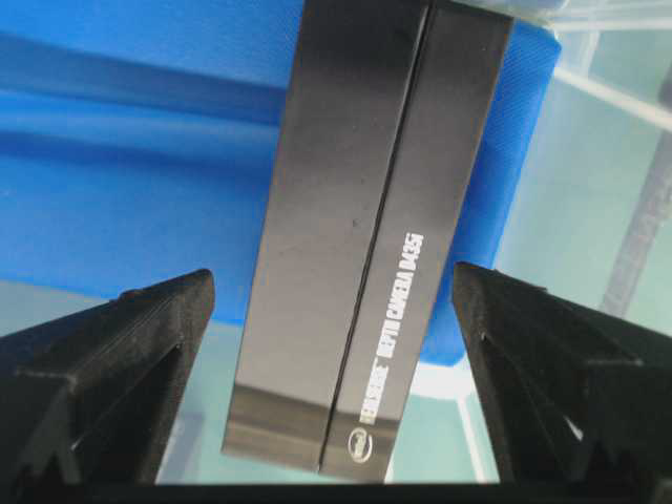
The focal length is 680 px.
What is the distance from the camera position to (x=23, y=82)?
10.57 inches

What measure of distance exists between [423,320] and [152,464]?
9.0 centimetres

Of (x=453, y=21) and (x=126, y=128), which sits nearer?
(x=453, y=21)

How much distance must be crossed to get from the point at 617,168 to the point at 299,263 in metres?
0.119

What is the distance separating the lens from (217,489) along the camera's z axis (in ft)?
0.245

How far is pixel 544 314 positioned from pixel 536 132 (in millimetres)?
171

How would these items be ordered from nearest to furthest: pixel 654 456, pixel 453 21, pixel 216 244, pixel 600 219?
pixel 654 456, pixel 453 21, pixel 600 219, pixel 216 244

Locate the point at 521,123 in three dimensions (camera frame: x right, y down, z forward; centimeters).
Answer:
(7.2, -5.2, 26.1)

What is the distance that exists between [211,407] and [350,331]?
17.2cm

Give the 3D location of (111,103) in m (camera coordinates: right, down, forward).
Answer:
(-0.086, -0.061, 0.267)

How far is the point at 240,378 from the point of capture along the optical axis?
202 mm

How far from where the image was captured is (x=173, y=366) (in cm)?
13.9

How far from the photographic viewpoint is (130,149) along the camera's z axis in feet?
0.896

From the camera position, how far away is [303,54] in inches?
6.75

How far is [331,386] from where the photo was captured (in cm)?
20.1

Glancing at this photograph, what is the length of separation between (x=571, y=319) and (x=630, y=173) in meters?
0.132

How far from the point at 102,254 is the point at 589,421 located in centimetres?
23.8

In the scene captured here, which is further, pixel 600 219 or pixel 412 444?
pixel 412 444

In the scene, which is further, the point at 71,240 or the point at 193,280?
the point at 71,240

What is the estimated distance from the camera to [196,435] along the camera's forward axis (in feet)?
1.137

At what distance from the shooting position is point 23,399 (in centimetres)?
8.4

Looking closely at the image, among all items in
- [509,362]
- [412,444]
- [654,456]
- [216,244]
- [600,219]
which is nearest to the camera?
[654,456]

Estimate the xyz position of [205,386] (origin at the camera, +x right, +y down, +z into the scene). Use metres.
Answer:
(-0.063, 0.063, 0.338)
